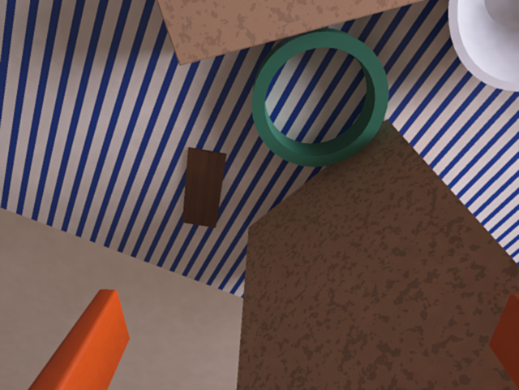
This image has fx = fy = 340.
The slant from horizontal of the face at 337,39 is 0°.
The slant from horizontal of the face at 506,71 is 48°.
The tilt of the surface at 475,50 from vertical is 42°.
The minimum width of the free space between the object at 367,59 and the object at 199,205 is 0.037m.
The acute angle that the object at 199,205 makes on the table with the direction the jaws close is 79°.
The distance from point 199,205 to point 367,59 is 0.180m.
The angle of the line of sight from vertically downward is 32°.
